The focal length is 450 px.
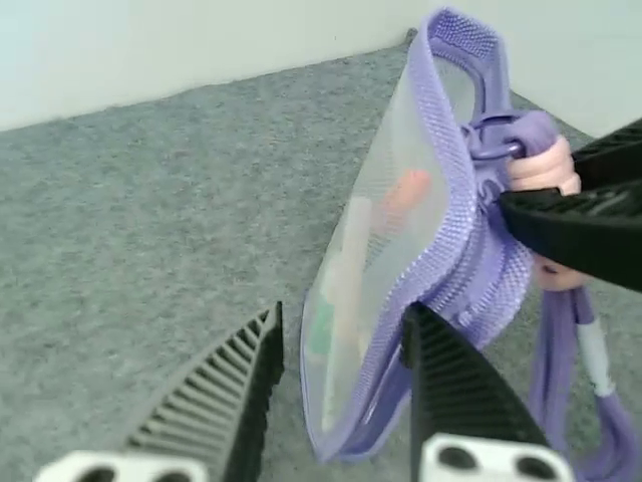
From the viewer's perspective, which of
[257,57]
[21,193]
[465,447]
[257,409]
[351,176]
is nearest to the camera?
[465,447]

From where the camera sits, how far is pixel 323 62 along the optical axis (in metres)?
0.62

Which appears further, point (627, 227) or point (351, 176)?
point (351, 176)

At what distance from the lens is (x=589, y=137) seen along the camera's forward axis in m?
0.59

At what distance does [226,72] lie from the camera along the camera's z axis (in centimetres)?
53.0

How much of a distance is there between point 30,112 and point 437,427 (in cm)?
46.9

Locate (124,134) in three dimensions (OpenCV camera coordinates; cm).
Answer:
(-18.9, -10.3, 43.9)

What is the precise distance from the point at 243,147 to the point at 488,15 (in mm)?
427

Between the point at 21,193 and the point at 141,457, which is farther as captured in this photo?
the point at 21,193

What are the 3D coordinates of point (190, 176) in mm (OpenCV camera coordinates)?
(-119, -59, 414)

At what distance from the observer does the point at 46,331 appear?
0.950 feet

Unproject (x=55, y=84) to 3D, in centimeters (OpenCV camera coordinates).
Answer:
(-24.4, -14.4, 42.0)

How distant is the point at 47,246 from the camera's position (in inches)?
13.16

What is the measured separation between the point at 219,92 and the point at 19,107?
0.645ft

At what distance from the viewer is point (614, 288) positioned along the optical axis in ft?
1.33

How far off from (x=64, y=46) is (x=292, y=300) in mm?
308

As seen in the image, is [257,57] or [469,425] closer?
[469,425]

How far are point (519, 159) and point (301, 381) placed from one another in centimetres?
19.6

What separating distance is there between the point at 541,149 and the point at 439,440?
0.08 meters

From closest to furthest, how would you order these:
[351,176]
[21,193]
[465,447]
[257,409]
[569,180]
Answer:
[465,447] < [257,409] < [569,180] < [21,193] < [351,176]

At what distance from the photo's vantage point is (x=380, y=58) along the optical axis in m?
0.65

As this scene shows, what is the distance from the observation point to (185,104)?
0.49 meters

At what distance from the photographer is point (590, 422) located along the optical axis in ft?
1.02
